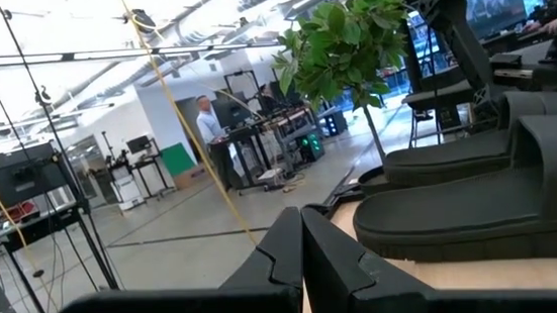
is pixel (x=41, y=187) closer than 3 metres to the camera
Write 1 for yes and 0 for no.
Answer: 1
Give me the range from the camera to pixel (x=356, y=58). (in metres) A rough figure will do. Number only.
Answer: 0.5
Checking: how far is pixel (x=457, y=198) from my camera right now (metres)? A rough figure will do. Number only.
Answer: 0.3
